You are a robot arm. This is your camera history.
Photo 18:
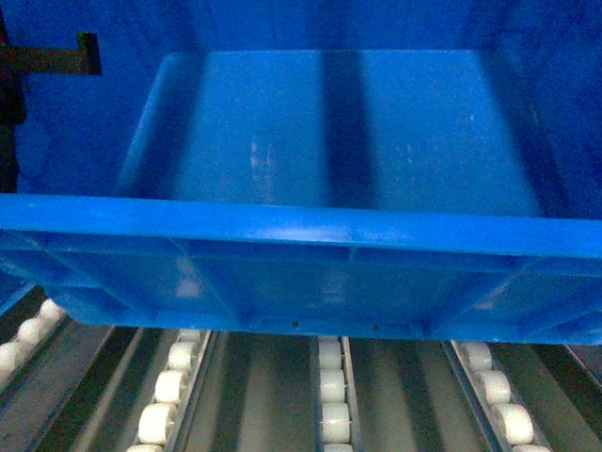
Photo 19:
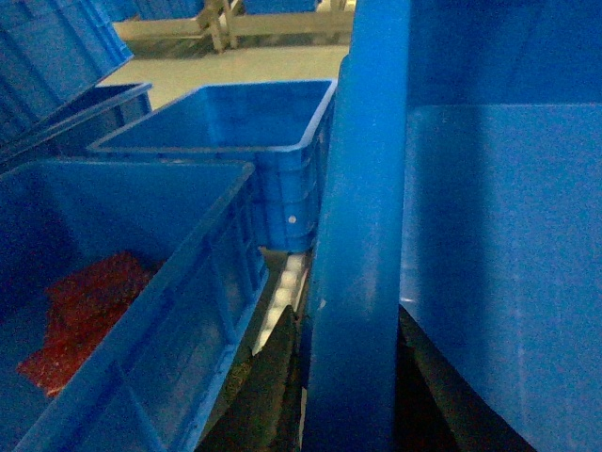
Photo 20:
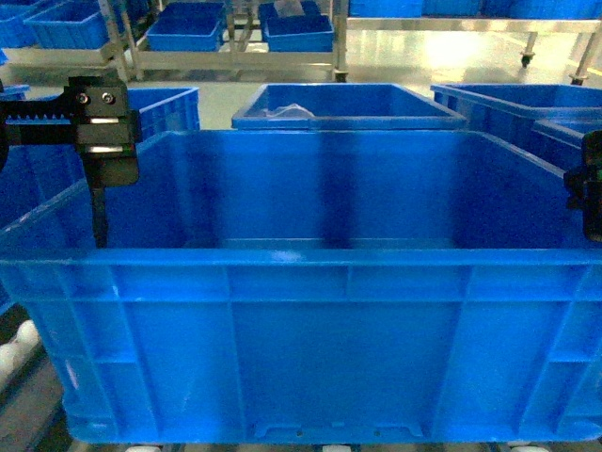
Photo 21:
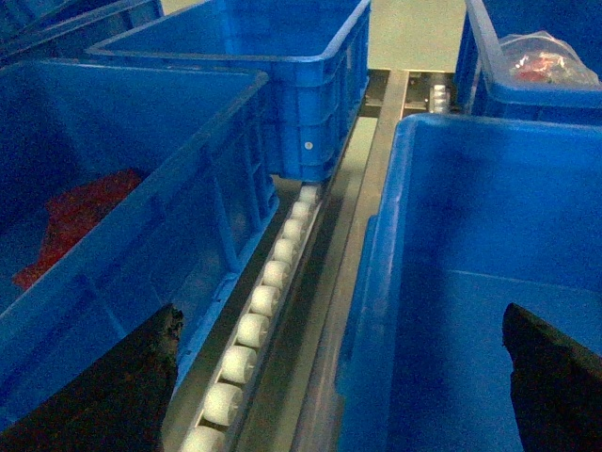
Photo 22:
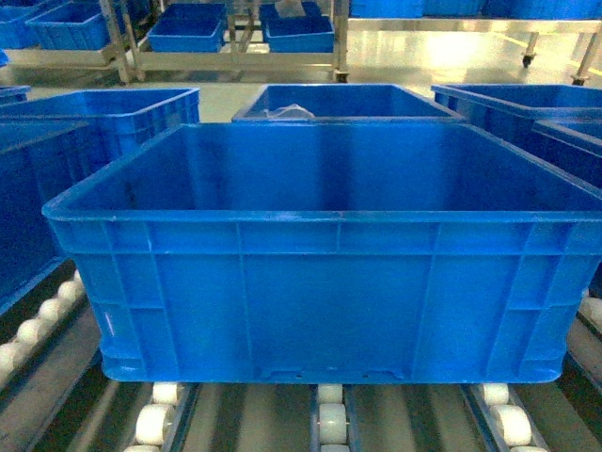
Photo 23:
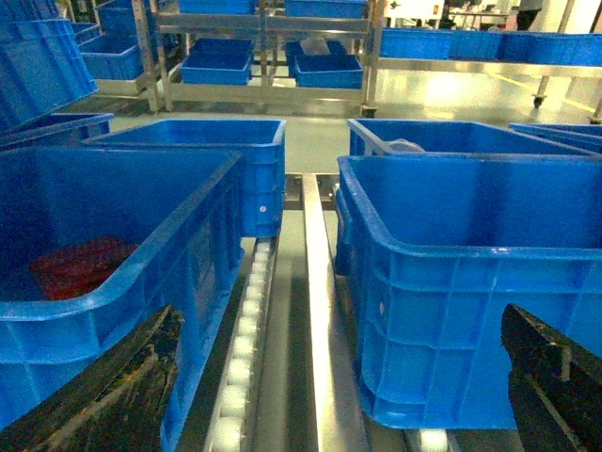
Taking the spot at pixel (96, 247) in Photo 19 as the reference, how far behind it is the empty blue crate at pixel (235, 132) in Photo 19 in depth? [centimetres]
34.9 cm
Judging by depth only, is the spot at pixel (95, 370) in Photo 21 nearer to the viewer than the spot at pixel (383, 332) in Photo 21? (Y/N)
Y
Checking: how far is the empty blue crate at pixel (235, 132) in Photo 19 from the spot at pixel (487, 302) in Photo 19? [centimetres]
82.1 cm
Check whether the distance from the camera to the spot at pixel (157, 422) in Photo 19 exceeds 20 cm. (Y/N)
Y
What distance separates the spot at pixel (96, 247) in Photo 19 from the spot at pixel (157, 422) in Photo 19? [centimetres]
39.2 cm
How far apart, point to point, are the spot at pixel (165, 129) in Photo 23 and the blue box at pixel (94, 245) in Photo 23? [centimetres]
51.7 cm
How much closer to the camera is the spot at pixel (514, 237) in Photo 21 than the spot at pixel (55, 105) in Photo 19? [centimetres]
35.0 cm
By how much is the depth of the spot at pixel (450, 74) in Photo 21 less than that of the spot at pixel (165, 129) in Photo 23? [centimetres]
16.5 cm
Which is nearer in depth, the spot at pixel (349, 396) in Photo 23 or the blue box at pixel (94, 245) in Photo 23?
the spot at pixel (349, 396) in Photo 23
